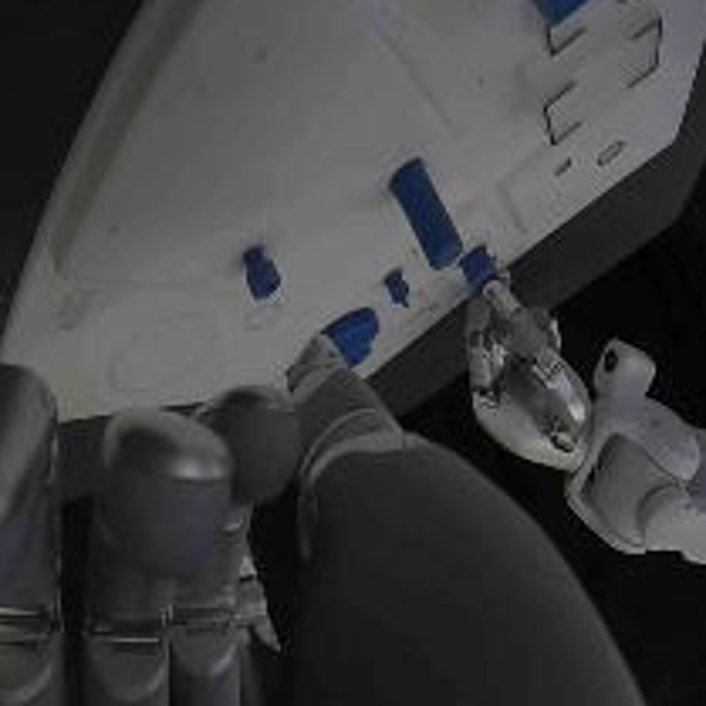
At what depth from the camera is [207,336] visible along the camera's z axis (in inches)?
9.73

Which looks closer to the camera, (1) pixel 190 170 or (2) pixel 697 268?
(1) pixel 190 170

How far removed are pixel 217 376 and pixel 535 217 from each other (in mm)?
257

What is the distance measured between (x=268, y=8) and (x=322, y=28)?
1.8 cm

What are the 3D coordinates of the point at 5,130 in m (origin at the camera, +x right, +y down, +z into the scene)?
(-0.094, -0.057, 0.102)

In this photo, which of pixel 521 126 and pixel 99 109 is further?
pixel 521 126

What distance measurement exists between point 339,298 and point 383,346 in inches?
5.74

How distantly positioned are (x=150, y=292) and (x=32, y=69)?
3.98 inches

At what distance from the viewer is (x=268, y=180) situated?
157 millimetres

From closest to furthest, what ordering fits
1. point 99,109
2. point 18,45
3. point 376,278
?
point 18,45
point 99,109
point 376,278

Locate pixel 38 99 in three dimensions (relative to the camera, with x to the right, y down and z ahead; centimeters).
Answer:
(-8.3, -6.2, 10.3)

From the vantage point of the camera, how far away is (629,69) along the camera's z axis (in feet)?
0.643

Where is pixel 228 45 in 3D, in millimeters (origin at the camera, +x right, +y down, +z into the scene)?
(-30, -65, 107)

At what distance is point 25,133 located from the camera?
4.23 inches

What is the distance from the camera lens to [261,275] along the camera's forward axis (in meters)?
0.180

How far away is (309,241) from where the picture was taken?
0.669 feet

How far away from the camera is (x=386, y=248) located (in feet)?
0.924

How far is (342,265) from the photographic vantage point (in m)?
0.237

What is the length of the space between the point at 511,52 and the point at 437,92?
37 mm

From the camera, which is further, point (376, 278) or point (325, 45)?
point (376, 278)

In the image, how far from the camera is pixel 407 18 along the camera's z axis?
0.148 meters

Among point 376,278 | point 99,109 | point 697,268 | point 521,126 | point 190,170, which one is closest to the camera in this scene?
point 99,109

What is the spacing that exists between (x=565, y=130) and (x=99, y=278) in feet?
0.720
